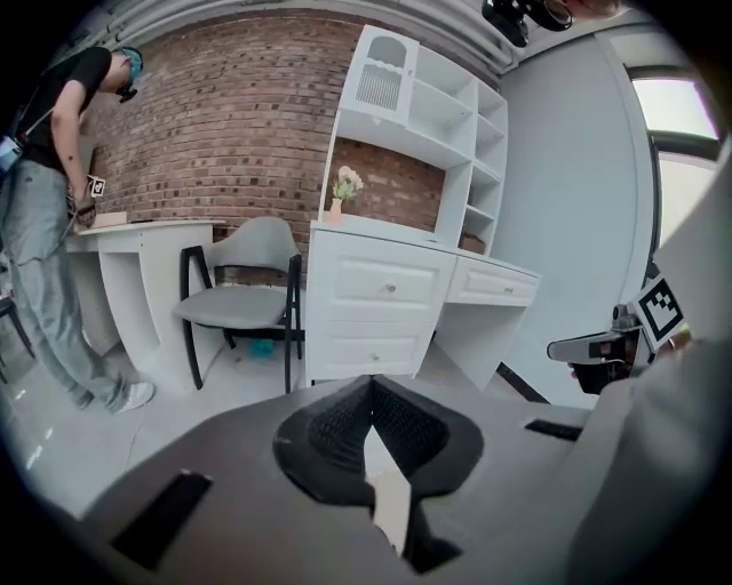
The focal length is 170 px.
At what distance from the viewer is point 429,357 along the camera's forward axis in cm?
117.2

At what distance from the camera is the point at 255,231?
0.784m

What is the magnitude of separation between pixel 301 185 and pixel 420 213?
2.470ft

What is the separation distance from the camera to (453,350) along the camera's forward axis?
1.157m

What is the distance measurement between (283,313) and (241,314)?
0.144 meters

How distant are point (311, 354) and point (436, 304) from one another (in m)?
0.391

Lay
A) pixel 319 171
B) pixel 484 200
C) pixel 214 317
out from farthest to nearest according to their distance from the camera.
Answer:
1. pixel 484 200
2. pixel 319 171
3. pixel 214 317

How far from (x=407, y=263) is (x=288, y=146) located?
966 mm

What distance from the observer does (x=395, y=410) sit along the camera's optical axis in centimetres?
8.1

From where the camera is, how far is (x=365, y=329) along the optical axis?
1.535 feet

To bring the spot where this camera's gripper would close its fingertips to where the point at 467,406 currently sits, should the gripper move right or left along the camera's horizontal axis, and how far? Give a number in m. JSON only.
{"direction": "right", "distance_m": 0.037}

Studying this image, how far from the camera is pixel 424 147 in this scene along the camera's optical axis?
2.369 feet

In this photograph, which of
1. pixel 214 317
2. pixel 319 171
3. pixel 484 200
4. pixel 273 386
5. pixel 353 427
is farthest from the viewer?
pixel 484 200

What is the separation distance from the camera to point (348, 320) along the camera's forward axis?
44.5 centimetres

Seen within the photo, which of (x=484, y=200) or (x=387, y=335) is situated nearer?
(x=387, y=335)

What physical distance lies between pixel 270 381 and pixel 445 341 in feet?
3.968

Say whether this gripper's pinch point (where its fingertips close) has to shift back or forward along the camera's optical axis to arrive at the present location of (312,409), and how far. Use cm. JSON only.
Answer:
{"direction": "back", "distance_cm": 4.7}

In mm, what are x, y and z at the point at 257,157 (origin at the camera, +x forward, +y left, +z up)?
(724, 608, 745)

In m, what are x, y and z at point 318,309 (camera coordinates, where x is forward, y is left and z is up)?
(0.413, 0.119, -0.046)

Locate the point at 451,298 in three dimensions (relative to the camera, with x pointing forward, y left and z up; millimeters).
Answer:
(500, -258, -26)

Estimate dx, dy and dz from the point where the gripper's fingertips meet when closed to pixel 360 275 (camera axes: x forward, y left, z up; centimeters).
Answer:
(29.9, 2.3, 8.8)

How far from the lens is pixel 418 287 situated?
0.458 m

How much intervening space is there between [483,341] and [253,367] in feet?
4.429

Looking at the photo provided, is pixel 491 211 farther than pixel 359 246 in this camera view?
Yes

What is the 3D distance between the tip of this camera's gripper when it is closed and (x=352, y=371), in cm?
45.5

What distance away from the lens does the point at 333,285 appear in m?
0.400

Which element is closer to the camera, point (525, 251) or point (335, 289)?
point (335, 289)
